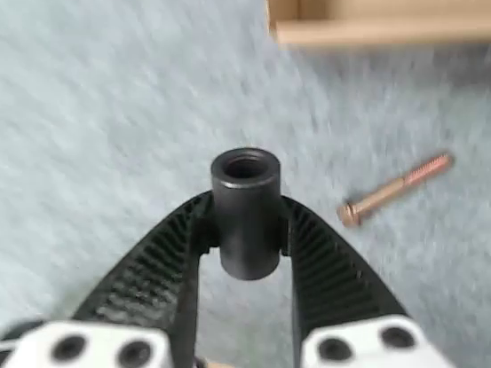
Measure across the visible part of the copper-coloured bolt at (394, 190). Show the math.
Physical size ~ 7.3 cm
Opposite edges: (341, 219), (452, 161)
Size in the image = sqrt((452 - 341)**2 + (219 - 161)**2) = 125 px
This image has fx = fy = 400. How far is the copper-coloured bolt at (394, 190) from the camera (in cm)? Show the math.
Distance = focal length * physical size / size in the image = 400 * 7.3 / 125 = 23.4 cm
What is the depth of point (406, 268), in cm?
25.1
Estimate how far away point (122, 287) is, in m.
0.091
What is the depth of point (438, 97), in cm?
22.6
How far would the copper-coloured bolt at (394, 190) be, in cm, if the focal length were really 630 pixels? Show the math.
Distance = focal length * physical size / size in the image = 630 * 7.3 / 125 = 36.8 cm
